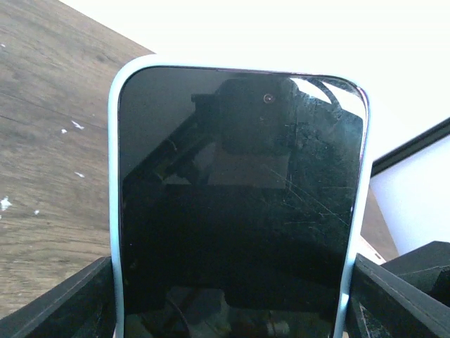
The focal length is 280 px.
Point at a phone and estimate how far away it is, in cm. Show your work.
Location: (240, 163)
Opposite edges: (110, 196), (365, 196)
Span in pixels = 365 - 110 = 255 px
Actual span ≈ 7.4 cm
Distance = focal length × actual span / span in pixels = 280 × 7.4 / 255 = 8.1 cm
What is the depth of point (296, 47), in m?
0.523
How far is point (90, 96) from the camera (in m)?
0.373
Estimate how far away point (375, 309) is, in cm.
7.1
